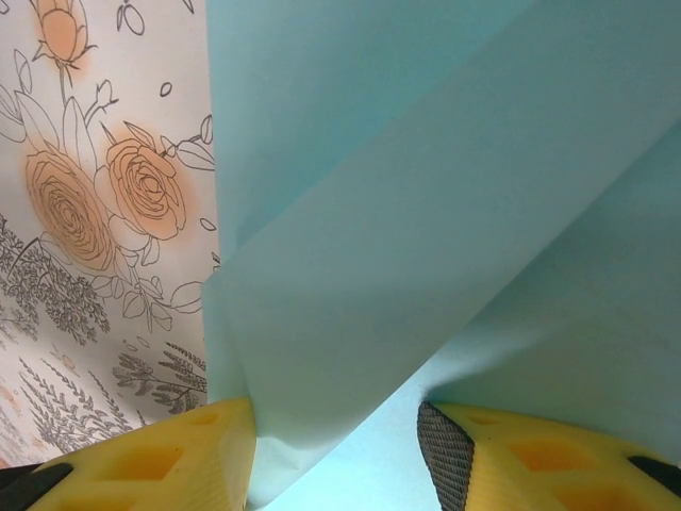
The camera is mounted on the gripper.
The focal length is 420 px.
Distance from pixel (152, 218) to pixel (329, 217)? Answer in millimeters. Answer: About 57 mm
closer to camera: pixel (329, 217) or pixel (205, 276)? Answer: Pixel (329, 217)
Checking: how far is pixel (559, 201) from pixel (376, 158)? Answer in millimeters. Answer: About 28 mm
